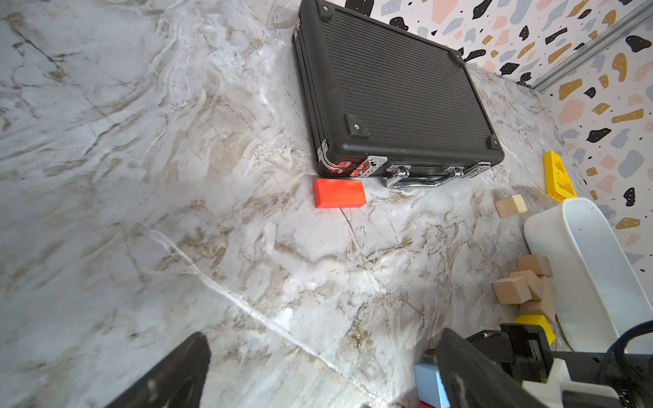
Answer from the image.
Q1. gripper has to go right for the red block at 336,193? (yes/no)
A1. yes

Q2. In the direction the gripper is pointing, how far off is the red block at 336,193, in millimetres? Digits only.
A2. 181

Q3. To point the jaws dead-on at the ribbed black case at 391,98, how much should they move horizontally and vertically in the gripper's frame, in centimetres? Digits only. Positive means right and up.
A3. (8.3, 7.7)

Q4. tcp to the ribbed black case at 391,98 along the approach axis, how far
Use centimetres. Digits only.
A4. 24.5

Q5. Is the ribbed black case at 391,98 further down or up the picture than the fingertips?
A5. up

